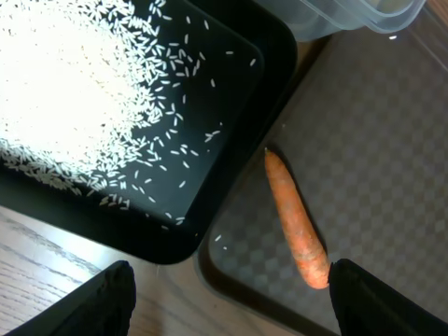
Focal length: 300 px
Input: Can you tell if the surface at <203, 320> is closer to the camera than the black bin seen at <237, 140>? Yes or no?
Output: no
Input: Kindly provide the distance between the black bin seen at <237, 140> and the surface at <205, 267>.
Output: 11.4 cm
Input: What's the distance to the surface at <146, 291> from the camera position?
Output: 26.0 cm
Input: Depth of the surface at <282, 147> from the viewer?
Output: 25.7 cm
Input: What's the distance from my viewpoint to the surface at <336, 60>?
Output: 25.2 cm
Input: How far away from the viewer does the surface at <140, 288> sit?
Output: 25.8 cm
